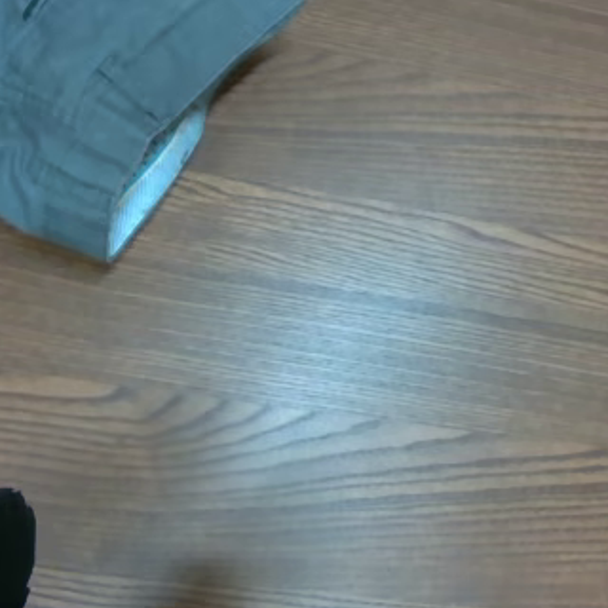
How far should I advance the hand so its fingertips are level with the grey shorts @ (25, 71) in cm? Around 30.7 cm
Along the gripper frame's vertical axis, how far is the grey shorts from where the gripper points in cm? Up by 3.9 cm
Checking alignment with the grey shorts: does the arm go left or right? Left
